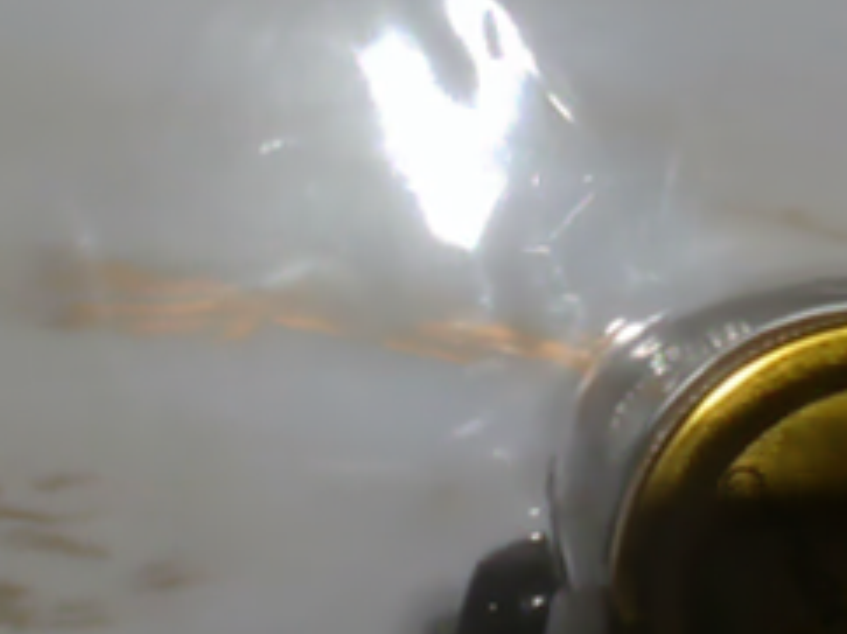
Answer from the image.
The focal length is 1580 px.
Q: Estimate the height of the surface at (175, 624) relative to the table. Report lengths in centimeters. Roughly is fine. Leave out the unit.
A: 0
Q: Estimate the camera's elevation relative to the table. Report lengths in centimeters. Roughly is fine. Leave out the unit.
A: 28
